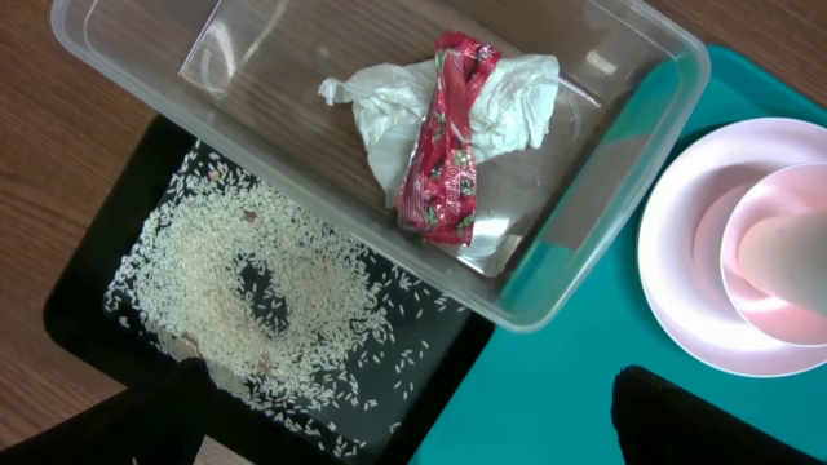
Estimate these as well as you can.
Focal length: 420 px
Along the tool axis, the black tray located at [87, 333] sits beyond the tool tip by 0.17 metres.
Along the tool axis, the white napkin located at [389, 91] sits beyond the tool tip by 0.20 metres.
The lateral shift required before the jaws line up with the black tray located at [87, 333] is 0.24 metres left.
In the gripper's frame, the white napkin located at [389, 91] sits relative to its pointing line, up or down, at 0.04 metres up.
